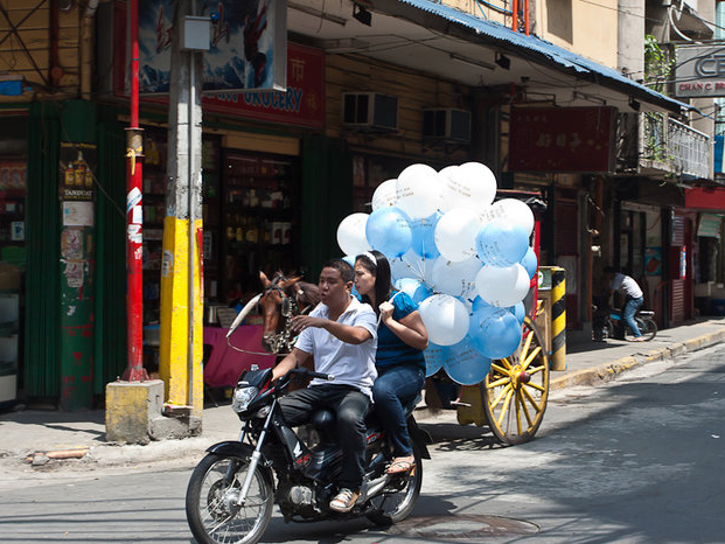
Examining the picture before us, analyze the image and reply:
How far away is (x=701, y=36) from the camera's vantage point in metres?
31.2

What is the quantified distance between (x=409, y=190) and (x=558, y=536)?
3.20 meters

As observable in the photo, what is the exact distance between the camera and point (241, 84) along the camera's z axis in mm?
10282

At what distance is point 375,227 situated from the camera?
26.1 ft

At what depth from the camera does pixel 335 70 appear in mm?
14514

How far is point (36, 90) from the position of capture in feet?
35.9

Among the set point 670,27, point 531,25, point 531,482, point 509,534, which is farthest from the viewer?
point 670,27

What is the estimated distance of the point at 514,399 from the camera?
1018 centimetres

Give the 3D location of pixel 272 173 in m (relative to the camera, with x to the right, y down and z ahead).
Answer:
(-1.26, -1.39, 13.79)

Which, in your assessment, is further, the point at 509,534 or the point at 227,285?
the point at 227,285

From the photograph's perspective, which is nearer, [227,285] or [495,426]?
[495,426]

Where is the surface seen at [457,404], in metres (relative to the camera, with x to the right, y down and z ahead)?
(0.86, 1.21, 8.92)

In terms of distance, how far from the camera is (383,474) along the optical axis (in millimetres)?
6343

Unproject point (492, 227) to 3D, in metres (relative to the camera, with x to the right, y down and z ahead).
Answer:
(1.03, -0.36, 7.81)

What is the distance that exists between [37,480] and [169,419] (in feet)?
4.71

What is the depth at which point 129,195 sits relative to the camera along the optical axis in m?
9.34

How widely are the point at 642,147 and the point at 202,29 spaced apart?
13.2 meters

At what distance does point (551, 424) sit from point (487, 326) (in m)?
3.34

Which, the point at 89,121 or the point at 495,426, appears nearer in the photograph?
the point at 495,426

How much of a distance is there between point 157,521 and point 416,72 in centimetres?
1137

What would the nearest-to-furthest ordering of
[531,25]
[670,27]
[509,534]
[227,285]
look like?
1. [509,534]
2. [227,285]
3. [531,25]
4. [670,27]

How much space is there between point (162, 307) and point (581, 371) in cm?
771

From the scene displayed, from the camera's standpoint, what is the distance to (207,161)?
41.6ft
